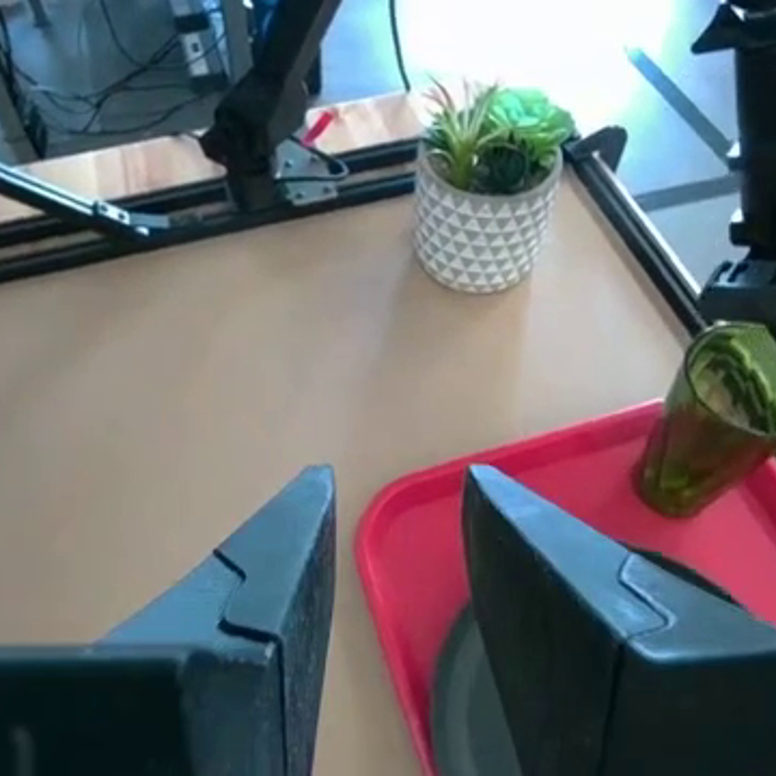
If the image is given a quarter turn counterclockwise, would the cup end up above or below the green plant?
above
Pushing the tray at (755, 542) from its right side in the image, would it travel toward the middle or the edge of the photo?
the middle
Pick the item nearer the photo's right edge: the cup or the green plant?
the cup
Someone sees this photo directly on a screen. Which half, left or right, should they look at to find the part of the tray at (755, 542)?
right
